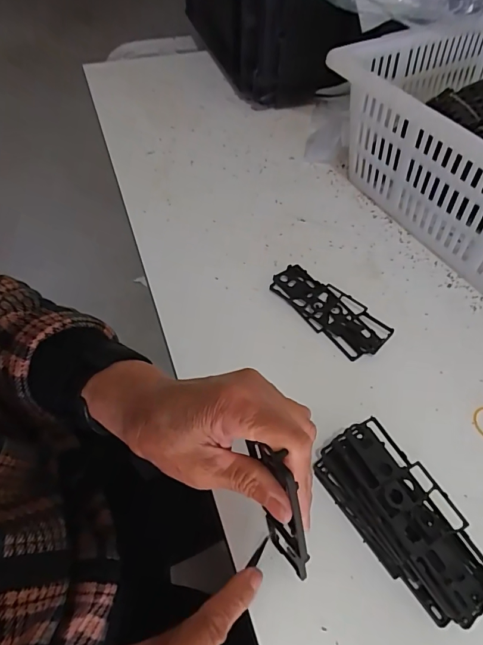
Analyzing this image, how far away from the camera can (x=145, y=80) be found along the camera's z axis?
0.719 m

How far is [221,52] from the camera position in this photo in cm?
73.2

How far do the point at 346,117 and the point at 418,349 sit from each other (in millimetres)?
338

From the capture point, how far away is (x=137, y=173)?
53.8 cm

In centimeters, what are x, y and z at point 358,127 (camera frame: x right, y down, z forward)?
(13.4, -22.2, 47.6)

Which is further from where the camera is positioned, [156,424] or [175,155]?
[175,155]

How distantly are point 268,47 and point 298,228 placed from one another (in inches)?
11.97

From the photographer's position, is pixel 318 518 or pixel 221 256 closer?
pixel 318 518

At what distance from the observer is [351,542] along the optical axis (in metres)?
0.285

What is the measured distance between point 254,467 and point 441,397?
21.6 cm

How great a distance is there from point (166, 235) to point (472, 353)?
337mm

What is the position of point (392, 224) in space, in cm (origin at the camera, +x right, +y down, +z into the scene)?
(17.9, -11.6, 49.0)

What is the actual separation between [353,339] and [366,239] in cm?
14.9

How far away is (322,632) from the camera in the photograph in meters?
0.253

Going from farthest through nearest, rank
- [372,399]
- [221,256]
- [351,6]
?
[351,6]
[221,256]
[372,399]

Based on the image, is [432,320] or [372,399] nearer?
[372,399]

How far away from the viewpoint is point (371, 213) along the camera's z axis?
0.506 metres

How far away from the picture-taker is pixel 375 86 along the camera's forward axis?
412 millimetres

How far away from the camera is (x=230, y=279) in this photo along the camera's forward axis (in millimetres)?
427

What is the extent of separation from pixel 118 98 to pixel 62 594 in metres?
0.663

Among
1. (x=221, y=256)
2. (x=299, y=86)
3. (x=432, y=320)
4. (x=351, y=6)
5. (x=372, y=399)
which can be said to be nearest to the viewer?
(x=372, y=399)

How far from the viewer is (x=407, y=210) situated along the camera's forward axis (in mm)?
476

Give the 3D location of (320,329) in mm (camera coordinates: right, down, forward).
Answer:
(75, 7, 390)
